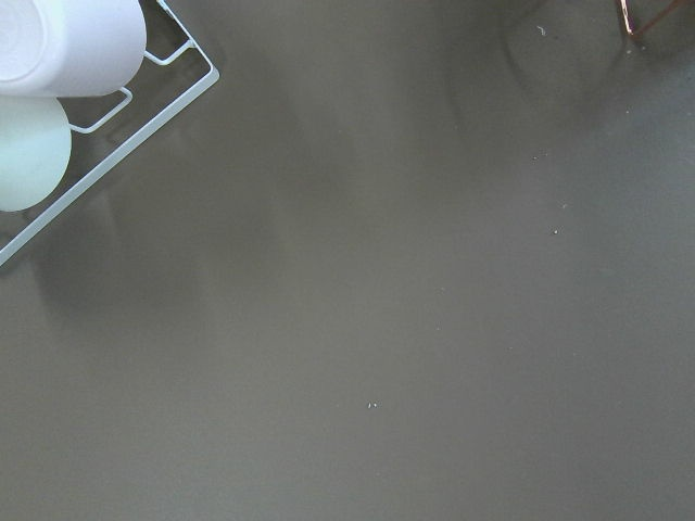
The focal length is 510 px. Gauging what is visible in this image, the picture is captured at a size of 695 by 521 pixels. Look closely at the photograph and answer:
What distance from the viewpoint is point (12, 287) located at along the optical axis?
0.372 metres

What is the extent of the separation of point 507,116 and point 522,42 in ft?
0.168

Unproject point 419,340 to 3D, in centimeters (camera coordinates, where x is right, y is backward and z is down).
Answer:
(5.0, -35.5, 5.4)

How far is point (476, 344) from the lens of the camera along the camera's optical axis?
35.2 centimetres

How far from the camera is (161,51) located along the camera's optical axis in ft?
1.181

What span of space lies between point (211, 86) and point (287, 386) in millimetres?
221

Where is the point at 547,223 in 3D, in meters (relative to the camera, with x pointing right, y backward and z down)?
(0.137, -0.347, -0.028)

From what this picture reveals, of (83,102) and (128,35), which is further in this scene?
(83,102)

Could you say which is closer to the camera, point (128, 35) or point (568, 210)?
point (128, 35)

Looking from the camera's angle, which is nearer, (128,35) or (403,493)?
(128,35)

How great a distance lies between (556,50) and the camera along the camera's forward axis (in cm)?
34.5

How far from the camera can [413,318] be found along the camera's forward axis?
355 millimetres

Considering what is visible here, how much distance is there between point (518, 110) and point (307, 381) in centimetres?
24.0

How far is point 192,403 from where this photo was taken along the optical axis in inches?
14.39

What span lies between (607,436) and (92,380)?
1.208 feet

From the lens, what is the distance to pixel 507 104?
1.139 ft

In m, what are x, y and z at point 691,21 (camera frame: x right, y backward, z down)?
(0.232, -0.339, -0.164)

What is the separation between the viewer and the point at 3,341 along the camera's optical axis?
37.3 cm

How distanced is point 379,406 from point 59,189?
27.9 cm

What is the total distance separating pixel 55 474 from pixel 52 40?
310 mm

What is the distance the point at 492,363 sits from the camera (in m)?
0.352
